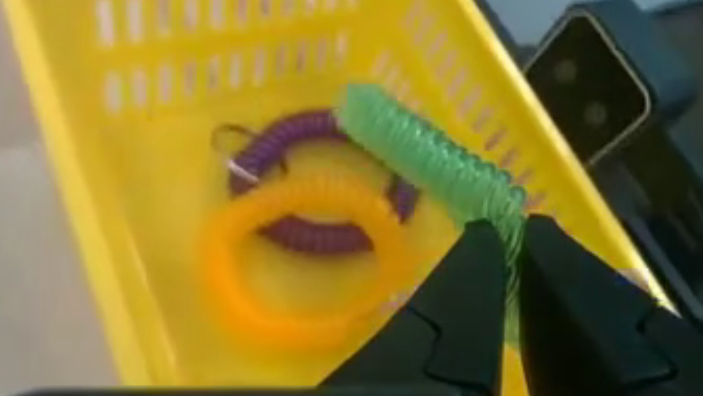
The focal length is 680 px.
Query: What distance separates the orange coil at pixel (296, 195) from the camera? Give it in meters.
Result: Roughly 0.185 m.
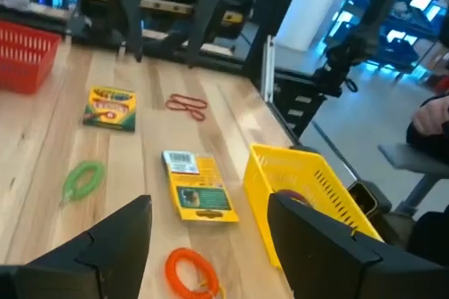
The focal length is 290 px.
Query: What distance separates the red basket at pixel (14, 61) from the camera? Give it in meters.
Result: Roughly 0.373 m.
